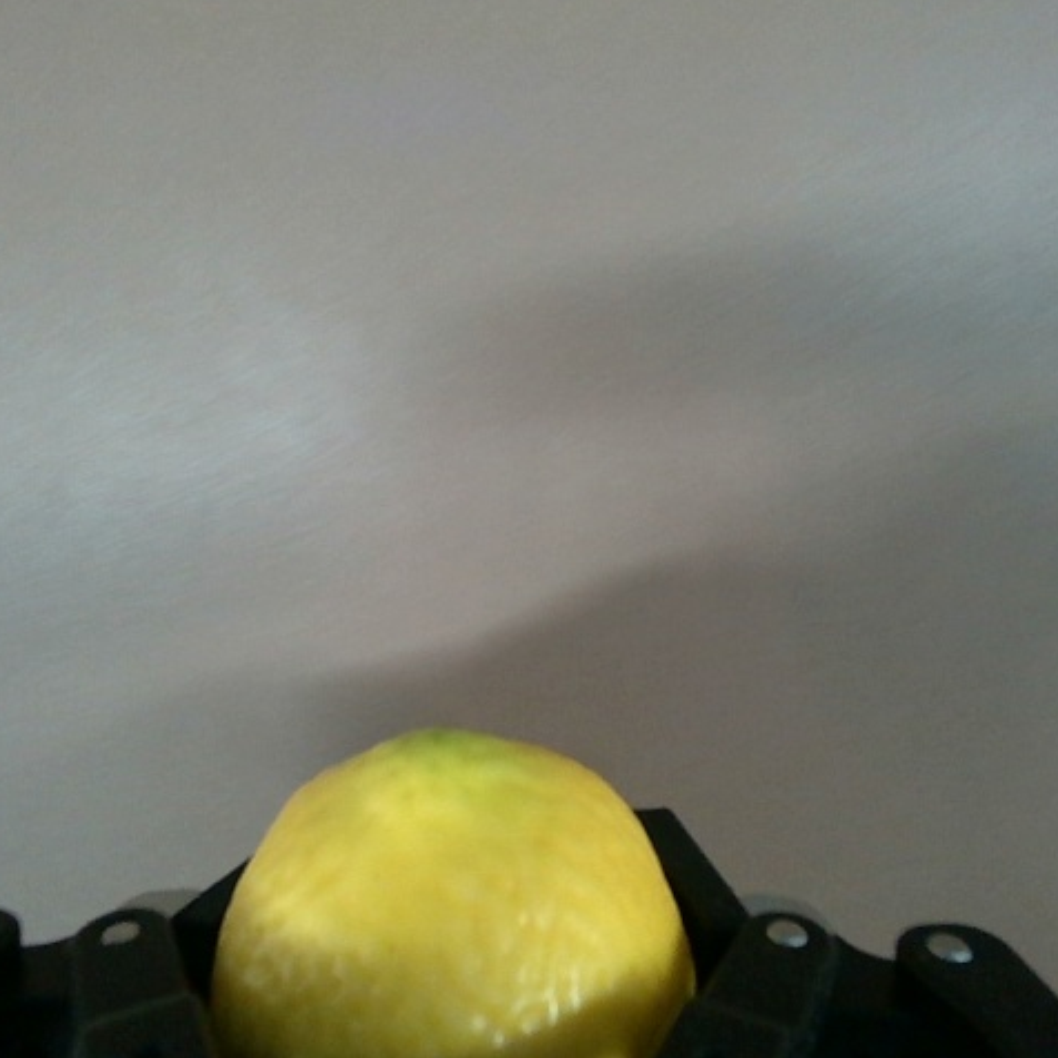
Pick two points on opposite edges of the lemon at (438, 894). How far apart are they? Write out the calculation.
Actual span ≈ 5.5 cm
Endpoints: (234, 894), (670, 894)
Apparent span = 670 − 234 = 436 px
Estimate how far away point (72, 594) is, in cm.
19.4
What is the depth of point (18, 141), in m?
0.18
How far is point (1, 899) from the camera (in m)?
0.20
